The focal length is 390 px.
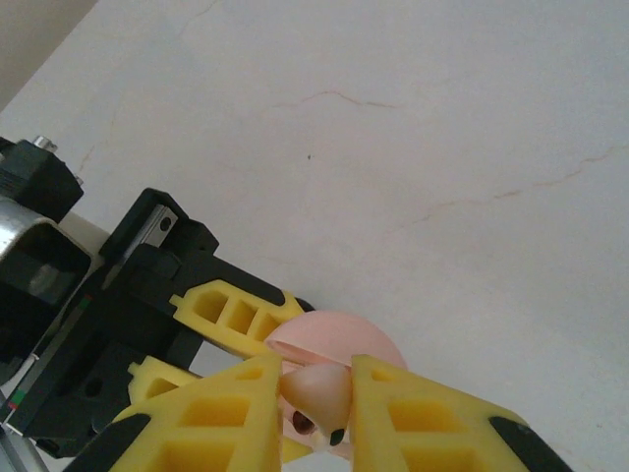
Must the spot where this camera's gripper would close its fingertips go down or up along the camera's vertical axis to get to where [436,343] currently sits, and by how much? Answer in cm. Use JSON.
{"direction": "down", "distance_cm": 4.0}

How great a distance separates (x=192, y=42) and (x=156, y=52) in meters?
0.049

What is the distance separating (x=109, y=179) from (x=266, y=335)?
0.353 m

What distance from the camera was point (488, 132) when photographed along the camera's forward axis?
11.97 inches

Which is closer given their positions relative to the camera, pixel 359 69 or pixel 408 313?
pixel 408 313

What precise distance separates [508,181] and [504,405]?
0.157 m

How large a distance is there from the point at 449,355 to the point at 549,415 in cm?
6.5

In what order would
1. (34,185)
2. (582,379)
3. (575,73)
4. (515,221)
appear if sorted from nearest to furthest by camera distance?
1. (34,185)
2. (582,379)
3. (515,221)
4. (575,73)

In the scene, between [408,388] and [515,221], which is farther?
[515,221]

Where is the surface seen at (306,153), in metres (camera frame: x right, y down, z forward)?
(-0.006, -0.074, 0.347)

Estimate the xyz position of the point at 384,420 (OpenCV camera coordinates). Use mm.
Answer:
(12, 30, 63)

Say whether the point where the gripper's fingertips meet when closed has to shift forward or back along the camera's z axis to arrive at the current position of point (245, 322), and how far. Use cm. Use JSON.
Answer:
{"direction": "forward", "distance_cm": 4.5}

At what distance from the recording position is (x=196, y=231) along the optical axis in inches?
6.75

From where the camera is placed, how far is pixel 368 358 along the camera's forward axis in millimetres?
87

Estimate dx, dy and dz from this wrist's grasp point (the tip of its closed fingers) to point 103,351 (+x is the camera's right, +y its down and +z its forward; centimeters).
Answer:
(-7.1, 0.5, 3.4)

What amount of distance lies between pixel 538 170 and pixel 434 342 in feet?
0.486

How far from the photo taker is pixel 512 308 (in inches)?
10.18

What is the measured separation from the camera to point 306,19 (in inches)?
15.89

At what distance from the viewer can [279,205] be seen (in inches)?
13.29

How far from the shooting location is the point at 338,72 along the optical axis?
368 millimetres

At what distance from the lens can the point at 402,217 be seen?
0.301 meters

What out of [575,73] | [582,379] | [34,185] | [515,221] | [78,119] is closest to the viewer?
[34,185]

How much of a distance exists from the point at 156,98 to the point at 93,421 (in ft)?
1.284

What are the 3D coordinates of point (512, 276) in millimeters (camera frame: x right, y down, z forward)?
(138, 28, 265)

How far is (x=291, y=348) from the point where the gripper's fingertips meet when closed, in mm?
18

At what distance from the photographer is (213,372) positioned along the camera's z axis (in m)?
0.304

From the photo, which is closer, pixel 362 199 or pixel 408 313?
pixel 408 313
